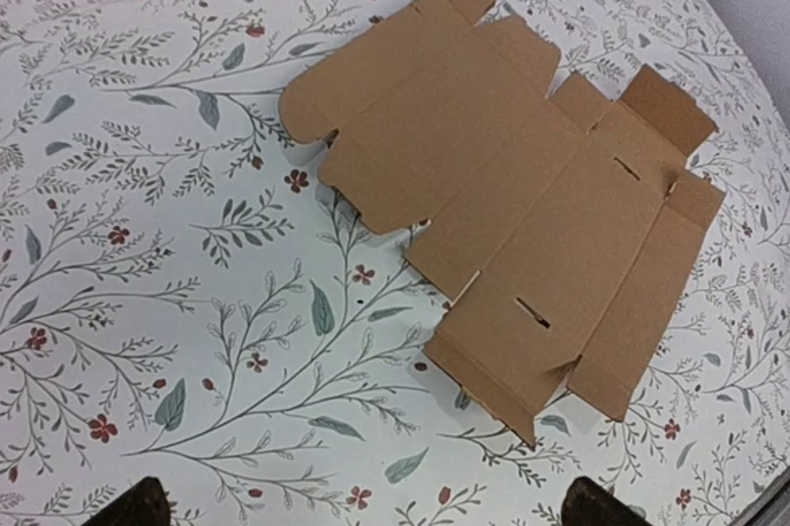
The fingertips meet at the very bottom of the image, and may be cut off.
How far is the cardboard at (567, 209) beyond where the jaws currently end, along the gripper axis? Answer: Approximately 26 centimetres.
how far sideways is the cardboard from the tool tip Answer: Right 16 centimetres.
